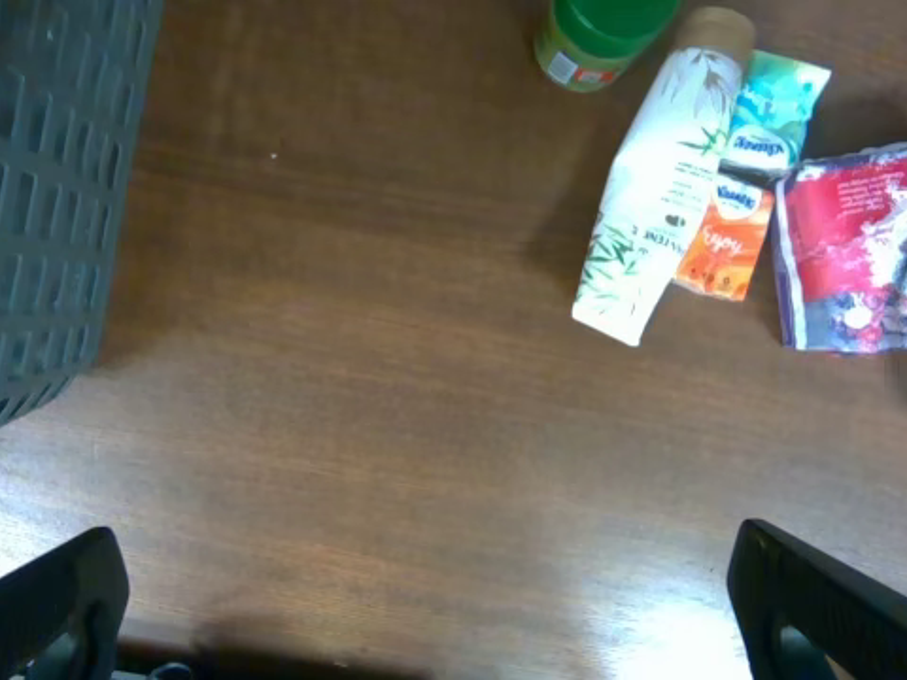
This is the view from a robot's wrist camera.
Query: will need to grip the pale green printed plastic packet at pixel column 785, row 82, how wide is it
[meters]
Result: 0.047 meters
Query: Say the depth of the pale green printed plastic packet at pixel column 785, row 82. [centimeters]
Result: 38.9 centimeters
